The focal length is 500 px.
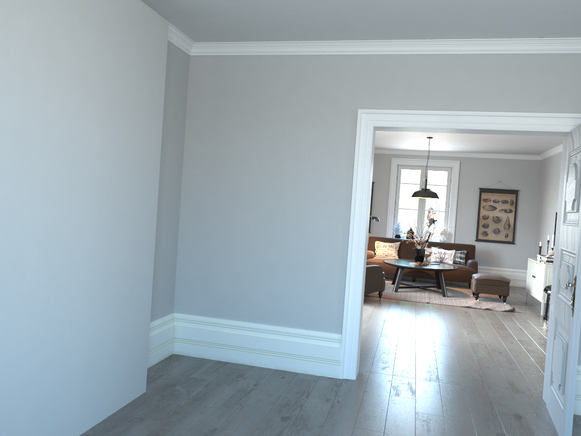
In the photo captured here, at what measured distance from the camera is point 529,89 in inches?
149

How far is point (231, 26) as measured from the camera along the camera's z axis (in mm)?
3899

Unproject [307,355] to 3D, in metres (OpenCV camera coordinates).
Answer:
(0.14, 1.16, 4.17)

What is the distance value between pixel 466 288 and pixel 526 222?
6.93 ft

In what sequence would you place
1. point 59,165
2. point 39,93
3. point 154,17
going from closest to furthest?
point 39,93 < point 59,165 < point 154,17

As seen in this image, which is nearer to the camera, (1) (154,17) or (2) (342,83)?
(1) (154,17)

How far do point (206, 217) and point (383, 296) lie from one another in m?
4.53

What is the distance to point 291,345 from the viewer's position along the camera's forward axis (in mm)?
4208

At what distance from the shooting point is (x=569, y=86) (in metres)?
3.73

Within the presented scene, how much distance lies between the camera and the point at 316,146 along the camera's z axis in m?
4.19

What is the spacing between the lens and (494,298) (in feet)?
28.5

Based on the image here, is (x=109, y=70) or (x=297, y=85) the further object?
(x=297, y=85)

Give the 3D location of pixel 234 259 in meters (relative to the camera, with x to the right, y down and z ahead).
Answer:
(-0.49, 0.39, 4.37)

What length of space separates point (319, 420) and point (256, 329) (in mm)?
1189

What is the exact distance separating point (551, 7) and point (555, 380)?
247cm

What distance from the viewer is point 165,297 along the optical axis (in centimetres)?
436

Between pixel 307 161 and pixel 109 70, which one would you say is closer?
pixel 109 70

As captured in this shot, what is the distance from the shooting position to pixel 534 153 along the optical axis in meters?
10.1

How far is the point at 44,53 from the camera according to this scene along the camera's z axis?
2394 millimetres

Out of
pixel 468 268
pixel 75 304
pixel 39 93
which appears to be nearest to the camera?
pixel 39 93

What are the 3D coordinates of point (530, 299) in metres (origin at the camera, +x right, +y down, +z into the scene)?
(4.25, 1.50, 8.91)

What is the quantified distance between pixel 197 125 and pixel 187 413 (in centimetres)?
240

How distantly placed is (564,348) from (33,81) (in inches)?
138
